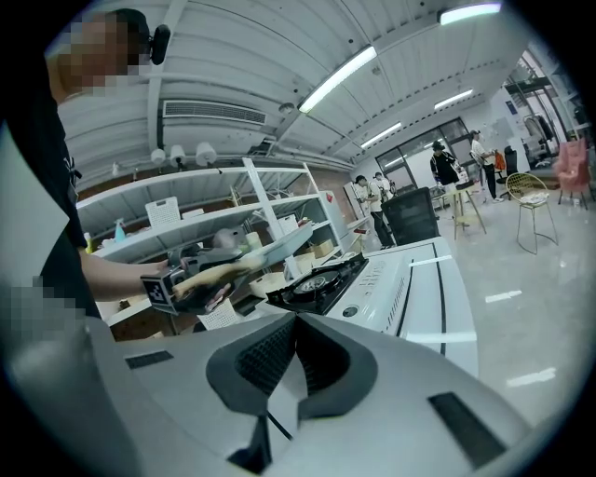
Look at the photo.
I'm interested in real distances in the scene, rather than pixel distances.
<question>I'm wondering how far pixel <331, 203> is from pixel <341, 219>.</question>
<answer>About 1.1 feet.</answer>
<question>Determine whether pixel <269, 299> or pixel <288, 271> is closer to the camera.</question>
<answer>Pixel <269, 299>.</answer>
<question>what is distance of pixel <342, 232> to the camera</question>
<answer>About 7.5 feet.</answer>
